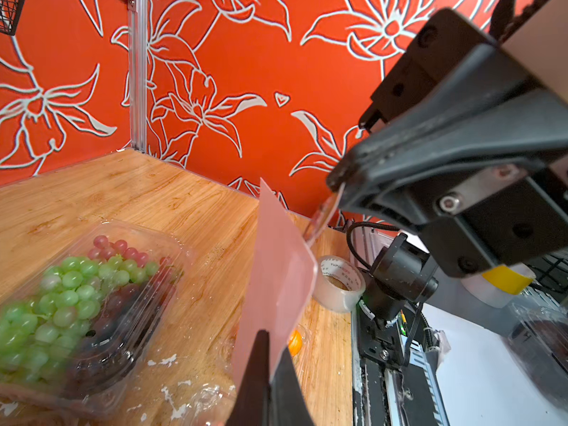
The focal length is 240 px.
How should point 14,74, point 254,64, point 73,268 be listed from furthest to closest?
point 254,64 → point 14,74 → point 73,268

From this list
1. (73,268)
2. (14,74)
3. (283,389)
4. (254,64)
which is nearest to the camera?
(283,389)

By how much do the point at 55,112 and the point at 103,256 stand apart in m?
0.445

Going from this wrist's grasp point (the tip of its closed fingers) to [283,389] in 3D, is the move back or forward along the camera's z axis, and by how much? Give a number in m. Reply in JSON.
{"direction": "back", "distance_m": 0.030}

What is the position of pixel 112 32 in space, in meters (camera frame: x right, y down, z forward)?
(-0.445, -0.436, 0.568)

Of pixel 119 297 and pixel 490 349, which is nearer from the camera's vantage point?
pixel 119 297

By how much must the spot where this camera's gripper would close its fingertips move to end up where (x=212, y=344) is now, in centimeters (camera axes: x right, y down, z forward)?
(-9.2, 12.1, 22.9)

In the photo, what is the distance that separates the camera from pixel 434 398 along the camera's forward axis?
36.7cm

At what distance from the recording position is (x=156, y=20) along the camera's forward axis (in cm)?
61.8

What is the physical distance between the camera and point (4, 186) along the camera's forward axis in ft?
1.407

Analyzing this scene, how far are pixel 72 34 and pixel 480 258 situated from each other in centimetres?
77.9

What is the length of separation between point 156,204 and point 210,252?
0.188 m

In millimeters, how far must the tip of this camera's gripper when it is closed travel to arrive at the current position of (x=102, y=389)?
226

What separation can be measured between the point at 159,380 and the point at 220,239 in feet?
0.860

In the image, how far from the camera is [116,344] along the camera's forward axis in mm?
231

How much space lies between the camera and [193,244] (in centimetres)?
46.5

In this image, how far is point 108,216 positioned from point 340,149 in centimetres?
58.3

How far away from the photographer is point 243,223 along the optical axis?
1.885ft

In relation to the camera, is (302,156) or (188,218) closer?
(188,218)

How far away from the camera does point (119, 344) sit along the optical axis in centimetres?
23.1

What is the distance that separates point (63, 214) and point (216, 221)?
291 mm

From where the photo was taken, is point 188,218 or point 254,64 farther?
point 254,64

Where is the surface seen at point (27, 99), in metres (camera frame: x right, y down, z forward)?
(-0.533, -0.220, 0.447)

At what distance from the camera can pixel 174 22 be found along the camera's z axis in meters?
0.613

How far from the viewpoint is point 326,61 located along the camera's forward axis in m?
0.595

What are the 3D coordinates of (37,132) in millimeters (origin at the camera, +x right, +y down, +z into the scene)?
(-552, -167, 486)

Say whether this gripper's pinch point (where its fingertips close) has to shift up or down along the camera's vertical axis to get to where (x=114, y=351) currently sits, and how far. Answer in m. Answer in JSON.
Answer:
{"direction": "down", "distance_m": 0.082}
